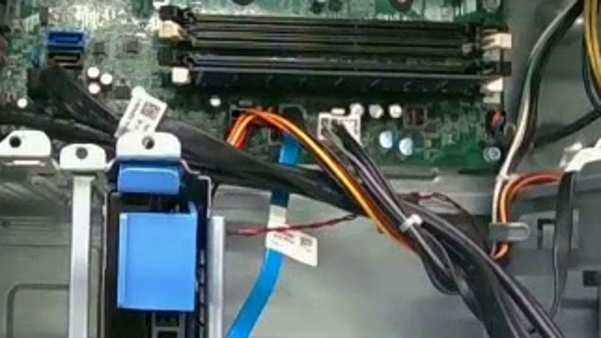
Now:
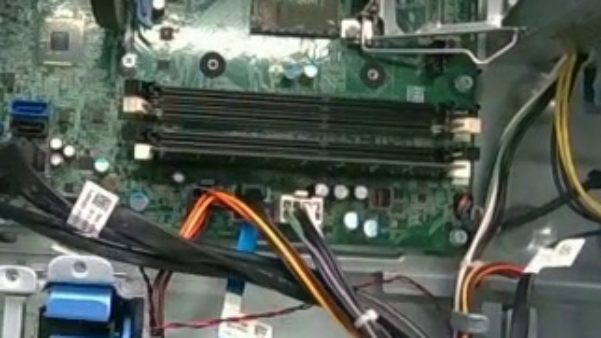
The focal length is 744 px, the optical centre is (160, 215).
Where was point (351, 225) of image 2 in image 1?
[387, 144]
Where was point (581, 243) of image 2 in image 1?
out of view
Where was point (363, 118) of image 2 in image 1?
[394, 39]
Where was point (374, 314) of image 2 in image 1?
[418, 219]
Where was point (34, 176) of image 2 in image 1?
[80, 92]
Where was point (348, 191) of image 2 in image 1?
[382, 110]
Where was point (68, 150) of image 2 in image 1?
[105, 78]
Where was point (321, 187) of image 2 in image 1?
[357, 106]
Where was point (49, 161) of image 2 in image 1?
[87, 89]
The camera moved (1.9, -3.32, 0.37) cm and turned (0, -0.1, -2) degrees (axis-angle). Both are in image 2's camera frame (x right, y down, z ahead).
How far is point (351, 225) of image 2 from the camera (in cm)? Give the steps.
Match in image 1: (387, 144)
Lens distortion: small
Corrected for the turn = (387, 144) rotated by (0, 0.1, 2) degrees = (391, 152)
Shift in y = 152 - 225 = -73 px
Pixels from centre = 152 - 215 = -63 px
Depth = (focal length * move down - pixels from centre * move ahead) / shift = (744 * (-3.32) - (-63) * 0.37) / (-73) = (-2470.08 - (-23.31)) / (-73) = -2446.77 / (-73) = 33.5 cm
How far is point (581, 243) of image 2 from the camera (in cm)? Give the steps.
Match in image 1: out of view, so can't triangulate
Estimated depth ~ 26.4 cm
